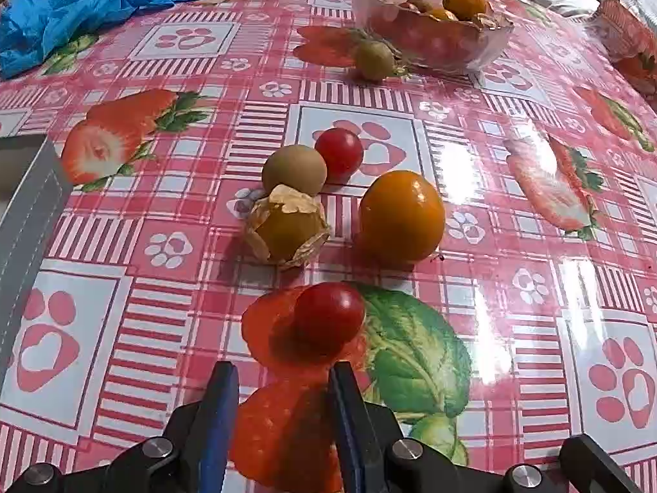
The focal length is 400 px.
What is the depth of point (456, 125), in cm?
20.9
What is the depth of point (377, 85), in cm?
22.8
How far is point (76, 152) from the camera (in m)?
0.192
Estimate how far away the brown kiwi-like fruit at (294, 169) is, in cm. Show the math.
True size ≈ 2.6 cm
Endpoints: (262, 167), (327, 172)
Size in pixels = √((327 − 262)² + (172 − 167)²) = 65 px
Depth = focal length × true size / size in pixels = 400 × 2.6 / 65 = 16.0 cm
